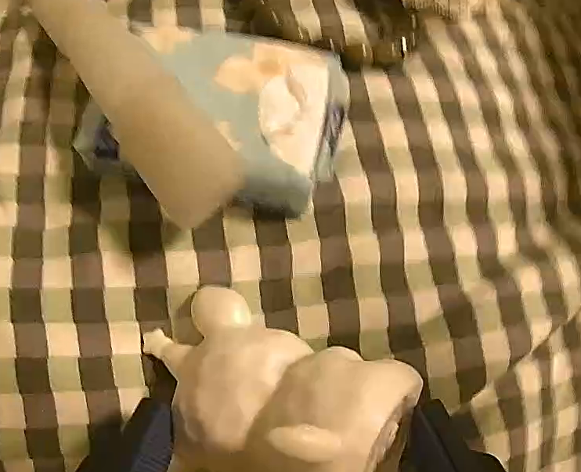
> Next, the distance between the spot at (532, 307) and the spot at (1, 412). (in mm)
About 168 millimeters.
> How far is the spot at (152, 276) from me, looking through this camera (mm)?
About 133 millimeters.
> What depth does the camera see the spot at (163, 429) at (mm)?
About 101 millimeters.
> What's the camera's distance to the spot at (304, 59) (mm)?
About 146 millimeters.
